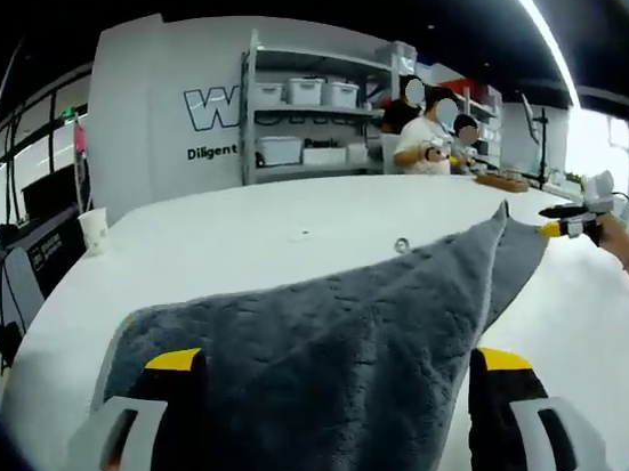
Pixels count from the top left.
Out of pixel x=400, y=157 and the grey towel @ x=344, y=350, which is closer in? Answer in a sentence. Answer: Between pixel x=400, y=157 and the grey towel @ x=344, y=350, the one that comes first in depth is the grey towel @ x=344, y=350.
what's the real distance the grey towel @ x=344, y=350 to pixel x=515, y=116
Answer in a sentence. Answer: The distance of the grey towel @ x=344, y=350 from pixel x=515, y=116 is about 21.7 feet.
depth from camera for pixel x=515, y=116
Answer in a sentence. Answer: Measured from the camera, pixel x=515, y=116 is 12.3 feet away.
